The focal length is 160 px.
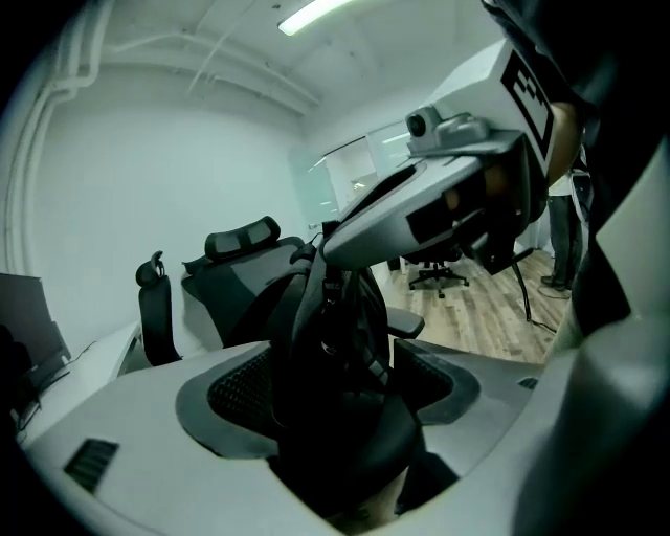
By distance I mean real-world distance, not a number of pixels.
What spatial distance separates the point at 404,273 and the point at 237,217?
2398 millimetres

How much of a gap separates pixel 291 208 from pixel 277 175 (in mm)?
561

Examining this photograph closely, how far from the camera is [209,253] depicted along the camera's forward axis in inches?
23.72

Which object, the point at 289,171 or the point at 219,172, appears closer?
the point at 219,172

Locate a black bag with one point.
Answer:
[338, 344]

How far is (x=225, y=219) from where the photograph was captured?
58.29 inches

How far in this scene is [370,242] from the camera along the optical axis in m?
0.109

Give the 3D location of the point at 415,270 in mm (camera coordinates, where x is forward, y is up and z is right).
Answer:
(2293, -68, 1234)

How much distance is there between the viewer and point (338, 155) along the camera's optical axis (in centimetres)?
300.5

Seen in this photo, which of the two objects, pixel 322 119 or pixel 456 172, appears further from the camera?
pixel 322 119

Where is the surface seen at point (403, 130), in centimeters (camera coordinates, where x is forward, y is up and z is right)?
(207.1, 231.3, 116.0)

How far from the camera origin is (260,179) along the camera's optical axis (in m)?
1.874

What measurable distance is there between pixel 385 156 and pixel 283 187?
1840 millimetres

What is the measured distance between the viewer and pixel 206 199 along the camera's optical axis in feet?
4.246

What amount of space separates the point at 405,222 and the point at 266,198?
7.481 feet

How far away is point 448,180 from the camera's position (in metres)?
0.080

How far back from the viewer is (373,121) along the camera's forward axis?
2.209 m

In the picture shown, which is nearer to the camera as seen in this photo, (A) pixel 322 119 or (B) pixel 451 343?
(B) pixel 451 343
